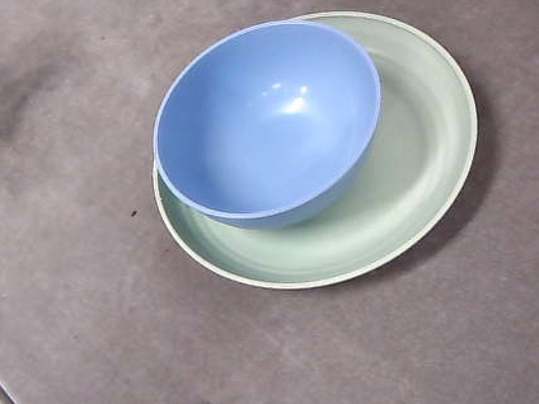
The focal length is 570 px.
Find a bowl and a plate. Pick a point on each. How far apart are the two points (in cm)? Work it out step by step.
Bowl: pixel (266, 123), depth ≈ 39.4 cm
Plate: pixel (411, 178), depth ≈ 35.0 cm
Offset across the image ≈ 9.4 cm
Depth offset = 39.4 - 35.0 = 4.4 cm
Total distance = √(offset across the image² + depth offset²) = √(9.4² + 4.4²) = 10.4 cm
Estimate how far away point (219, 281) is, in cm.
37.4
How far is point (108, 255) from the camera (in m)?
0.410
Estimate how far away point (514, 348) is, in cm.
30.1
